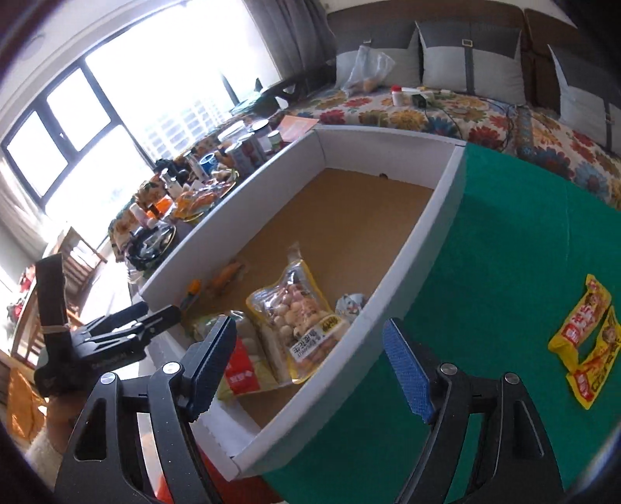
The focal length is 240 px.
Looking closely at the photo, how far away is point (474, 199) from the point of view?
12.51 inches

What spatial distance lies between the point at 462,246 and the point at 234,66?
3144 millimetres

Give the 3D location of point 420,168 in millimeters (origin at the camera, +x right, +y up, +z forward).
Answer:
(195, 151, 358)

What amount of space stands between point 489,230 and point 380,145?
0.241m

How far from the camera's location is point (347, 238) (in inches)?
14.11

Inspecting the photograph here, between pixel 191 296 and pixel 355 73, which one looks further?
pixel 355 73

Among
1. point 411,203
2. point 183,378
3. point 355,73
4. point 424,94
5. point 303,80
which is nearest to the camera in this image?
point 183,378

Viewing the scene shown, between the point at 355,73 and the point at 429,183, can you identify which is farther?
the point at 355,73

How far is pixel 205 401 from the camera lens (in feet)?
0.220

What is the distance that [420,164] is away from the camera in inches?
13.93

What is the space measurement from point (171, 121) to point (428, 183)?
2.893 meters

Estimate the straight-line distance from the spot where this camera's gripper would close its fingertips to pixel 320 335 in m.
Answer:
0.113

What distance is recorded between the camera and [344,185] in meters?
0.441

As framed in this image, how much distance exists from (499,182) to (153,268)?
87.5 cm

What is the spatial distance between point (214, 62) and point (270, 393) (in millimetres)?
3242

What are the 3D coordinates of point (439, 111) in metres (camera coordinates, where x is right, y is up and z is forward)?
(0.510, 0.560, 0.694)

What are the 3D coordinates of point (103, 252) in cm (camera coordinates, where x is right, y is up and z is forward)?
(-237.2, 3.9, 203.4)

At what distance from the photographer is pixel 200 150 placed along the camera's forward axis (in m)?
1.071

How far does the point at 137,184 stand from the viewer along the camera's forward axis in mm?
2193

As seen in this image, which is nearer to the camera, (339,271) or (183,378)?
(183,378)

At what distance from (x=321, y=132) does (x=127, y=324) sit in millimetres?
486

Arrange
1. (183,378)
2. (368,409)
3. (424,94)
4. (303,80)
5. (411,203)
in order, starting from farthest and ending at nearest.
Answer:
(303,80)
(424,94)
(411,203)
(368,409)
(183,378)

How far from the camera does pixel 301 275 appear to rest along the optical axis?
29.5 cm

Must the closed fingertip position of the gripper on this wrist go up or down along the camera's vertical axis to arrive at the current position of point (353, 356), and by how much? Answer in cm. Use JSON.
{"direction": "down", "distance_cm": 3.9}

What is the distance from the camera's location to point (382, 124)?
0.825m

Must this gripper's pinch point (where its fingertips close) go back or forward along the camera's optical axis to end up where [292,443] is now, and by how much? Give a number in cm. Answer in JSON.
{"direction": "forward", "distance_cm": 3.4}

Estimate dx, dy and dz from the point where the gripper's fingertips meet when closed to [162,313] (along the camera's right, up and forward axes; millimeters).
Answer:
(-138, -18, 63)
